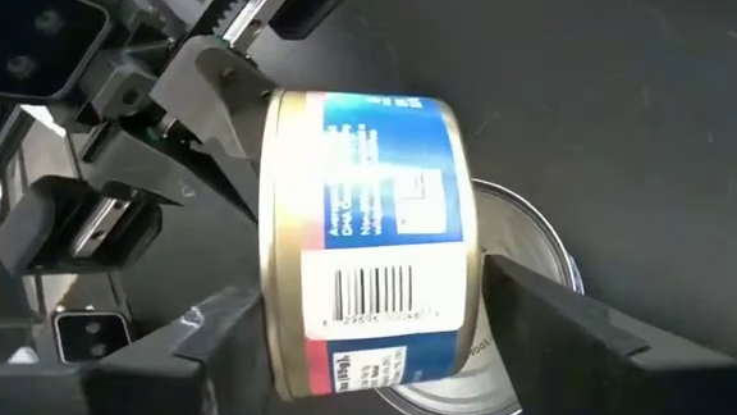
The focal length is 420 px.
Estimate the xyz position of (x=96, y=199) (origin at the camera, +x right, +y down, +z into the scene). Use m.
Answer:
(-0.123, -0.004, 0.184)

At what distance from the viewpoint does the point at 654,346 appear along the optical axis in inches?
2.48

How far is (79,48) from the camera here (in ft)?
0.486

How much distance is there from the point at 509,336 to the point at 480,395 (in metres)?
0.081

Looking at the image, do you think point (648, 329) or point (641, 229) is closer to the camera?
point (648, 329)

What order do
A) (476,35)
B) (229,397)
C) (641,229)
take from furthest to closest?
(476,35)
(641,229)
(229,397)

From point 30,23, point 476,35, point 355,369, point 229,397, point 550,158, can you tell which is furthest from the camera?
point 476,35

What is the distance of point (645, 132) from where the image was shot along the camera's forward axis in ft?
0.520

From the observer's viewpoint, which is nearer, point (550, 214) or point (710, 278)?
point (710, 278)

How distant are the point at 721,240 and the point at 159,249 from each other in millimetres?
321

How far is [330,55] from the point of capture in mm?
261

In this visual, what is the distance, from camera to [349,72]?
9.78 inches

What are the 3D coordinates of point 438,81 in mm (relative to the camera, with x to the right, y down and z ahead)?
(35, -64, 214)

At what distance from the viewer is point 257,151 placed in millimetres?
160

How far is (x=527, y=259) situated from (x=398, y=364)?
3.75 inches

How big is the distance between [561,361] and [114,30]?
177 millimetres

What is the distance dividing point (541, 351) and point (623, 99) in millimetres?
129

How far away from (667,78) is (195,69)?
174 mm

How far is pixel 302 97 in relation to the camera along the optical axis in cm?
9.8

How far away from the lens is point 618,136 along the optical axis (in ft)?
0.534

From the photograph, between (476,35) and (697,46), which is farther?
(476,35)

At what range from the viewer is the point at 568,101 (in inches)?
6.94

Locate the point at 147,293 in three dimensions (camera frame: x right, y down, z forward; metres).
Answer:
(-0.163, 0.064, 0.301)
